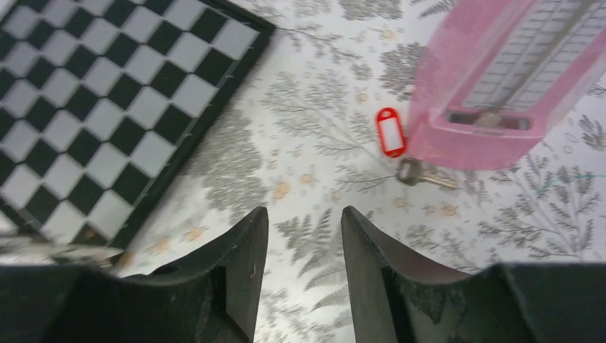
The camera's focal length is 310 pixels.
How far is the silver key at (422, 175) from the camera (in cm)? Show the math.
Actual size ≈ 5.3 cm
Opposite edges: (399, 168), (457, 187)
Size in pixels = √((457 − 399)² + (187 − 168)²) = 61 px
Distance from the camera = focal length × actual size / size in pixels = 310 × 5.3 / 61 = 26.9 cm
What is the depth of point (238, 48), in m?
0.312
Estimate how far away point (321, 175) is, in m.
0.295
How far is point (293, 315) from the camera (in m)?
0.274
